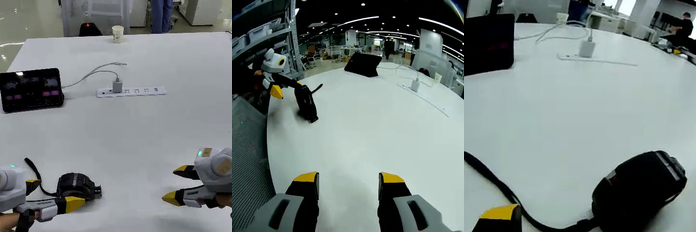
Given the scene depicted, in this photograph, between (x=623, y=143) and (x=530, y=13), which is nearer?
(x=623, y=143)

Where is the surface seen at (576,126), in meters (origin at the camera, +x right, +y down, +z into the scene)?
(-0.007, 0.017, 0.276)

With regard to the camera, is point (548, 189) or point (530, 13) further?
point (530, 13)

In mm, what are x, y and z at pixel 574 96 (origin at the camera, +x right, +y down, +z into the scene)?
(-12, -39, 346)

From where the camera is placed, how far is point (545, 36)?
27.23 inches

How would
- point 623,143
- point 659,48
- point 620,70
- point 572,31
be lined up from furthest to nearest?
1. point 659,48
2. point 572,31
3. point 620,70
4. point 623,143

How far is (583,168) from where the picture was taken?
214mm

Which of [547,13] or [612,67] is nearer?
[612,67]

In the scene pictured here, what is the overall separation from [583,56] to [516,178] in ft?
1.451

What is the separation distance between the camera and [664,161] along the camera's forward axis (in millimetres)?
122

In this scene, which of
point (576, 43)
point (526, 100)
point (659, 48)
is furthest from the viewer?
point (659, 48)

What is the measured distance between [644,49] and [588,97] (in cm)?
80.7

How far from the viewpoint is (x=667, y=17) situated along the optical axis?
15.767ft

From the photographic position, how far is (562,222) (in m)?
0.151

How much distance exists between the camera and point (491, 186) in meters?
0.166

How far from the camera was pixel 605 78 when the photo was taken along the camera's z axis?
0.445 meters

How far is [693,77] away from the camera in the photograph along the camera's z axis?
0.768 meters

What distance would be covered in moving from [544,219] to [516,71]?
338 millimetres

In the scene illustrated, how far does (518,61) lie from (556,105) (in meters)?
0.228

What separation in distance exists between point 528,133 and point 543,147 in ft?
0.115

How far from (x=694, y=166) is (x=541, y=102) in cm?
29.6

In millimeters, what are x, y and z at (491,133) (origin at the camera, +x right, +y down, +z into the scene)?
(-135, 22, 231)

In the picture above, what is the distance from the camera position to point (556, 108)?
304 mm
